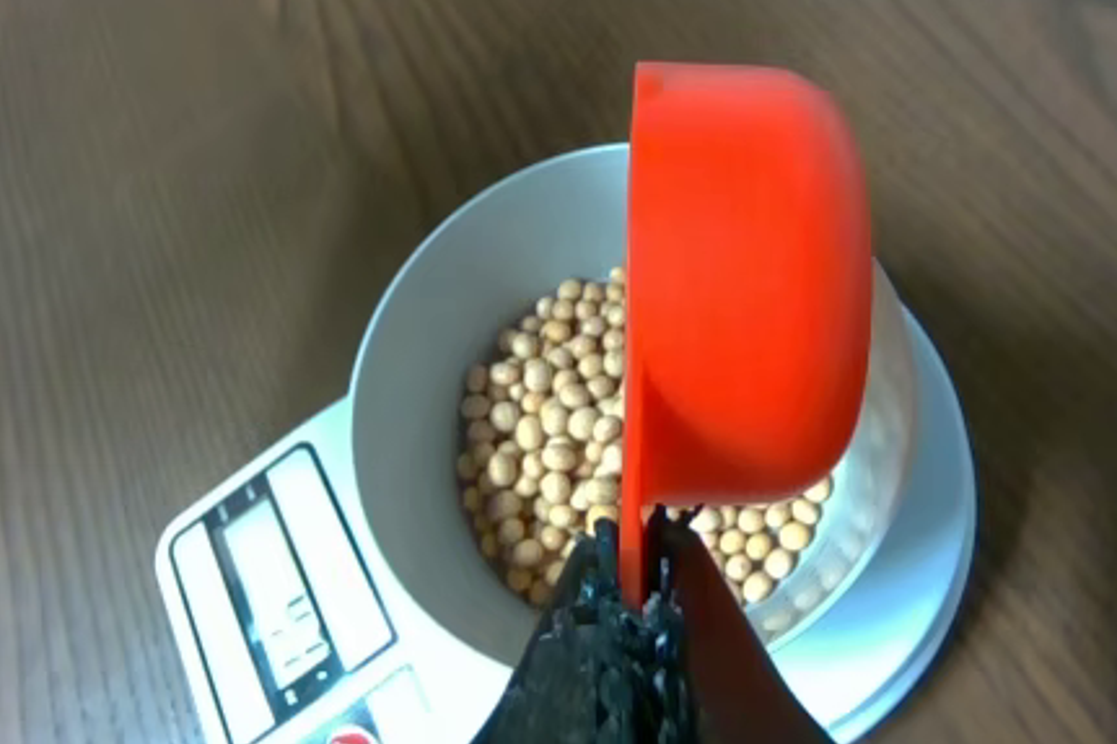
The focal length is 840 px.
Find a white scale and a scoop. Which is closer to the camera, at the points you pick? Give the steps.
White scale: pixel (338, 688), depth: about 22.3 cm
Scoop: pixel (745, 177), depth: about 9.5 cm
Compare the depths: 9.5 < 22.3
Answer: scoop
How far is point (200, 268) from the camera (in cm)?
31.9
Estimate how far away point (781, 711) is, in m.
0.062
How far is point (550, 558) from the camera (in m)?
0.199
